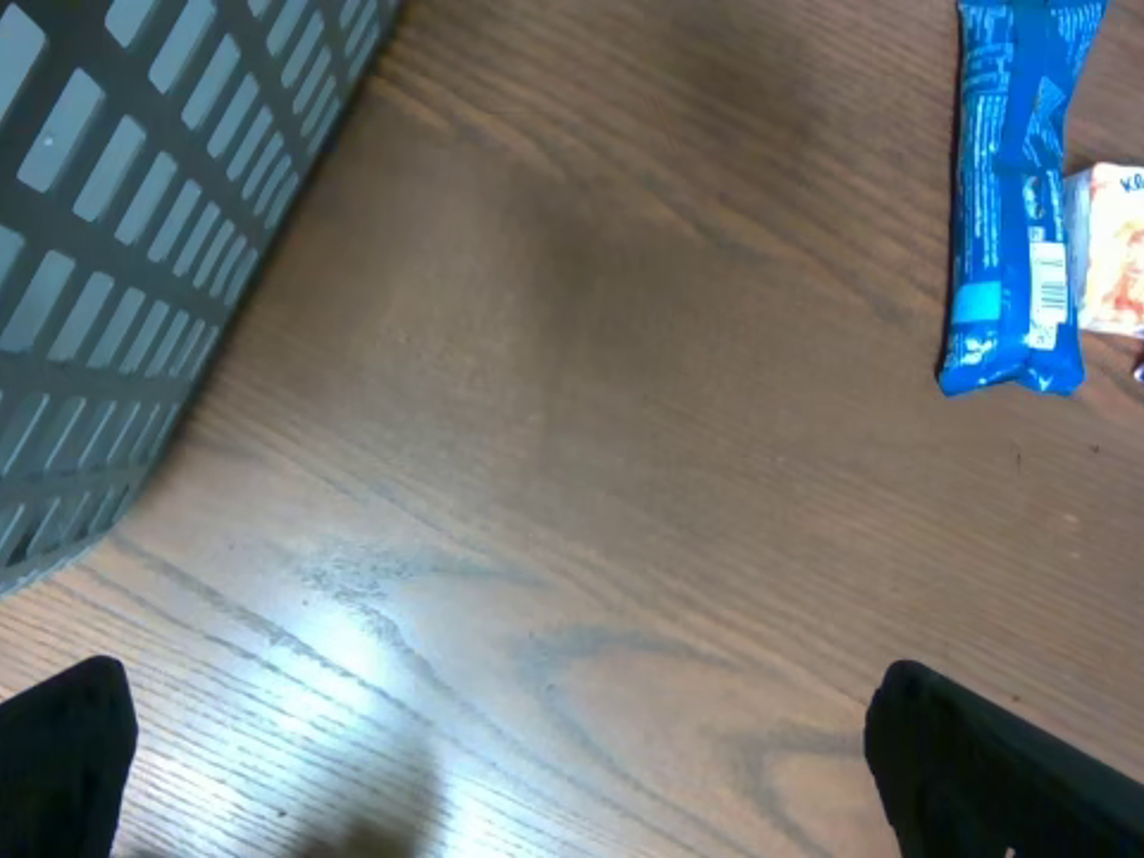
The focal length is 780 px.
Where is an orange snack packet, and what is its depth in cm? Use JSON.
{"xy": [1128, 206], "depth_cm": 35.2}
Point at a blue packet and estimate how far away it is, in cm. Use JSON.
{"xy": [1028, 36], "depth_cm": 35.8}
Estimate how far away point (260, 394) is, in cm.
36.3
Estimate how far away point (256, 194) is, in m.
0.297
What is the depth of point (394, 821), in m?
0.356
